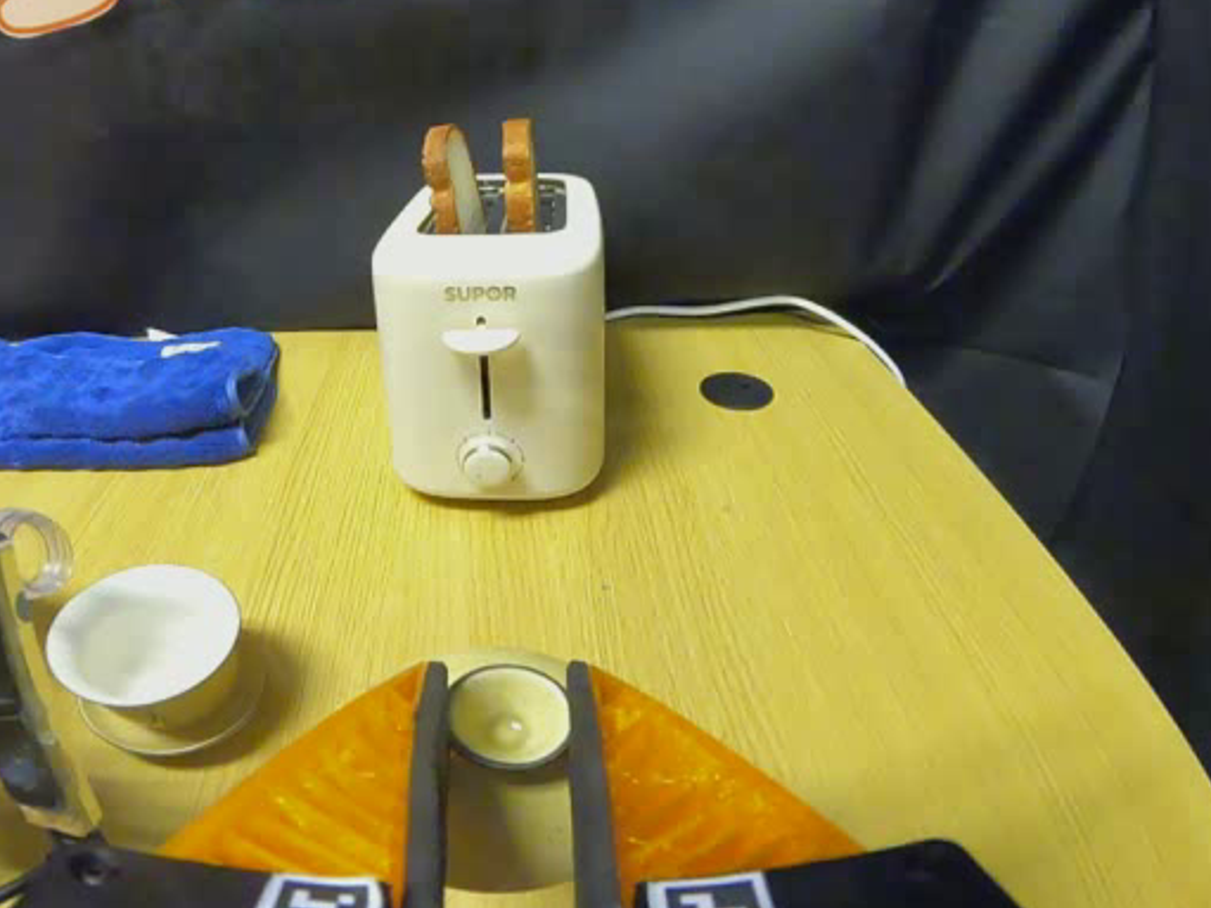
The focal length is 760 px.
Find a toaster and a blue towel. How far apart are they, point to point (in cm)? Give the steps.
Toaster: at (479, 292), depth ≈ 38.8 cm
Blue towel: at (81, 399), depth ≈ 54.6 cm
Gap across the image ≈ 34.0 cm
Depth gap = 54.6 − 38.8 = 15.8 cm
Distance = √(gap across the image² + depth gap²) = √(34.0² + 15.8²) = 37.5 cm
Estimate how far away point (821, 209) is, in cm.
60.4
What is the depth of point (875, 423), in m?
0.516
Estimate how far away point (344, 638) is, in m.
0.353
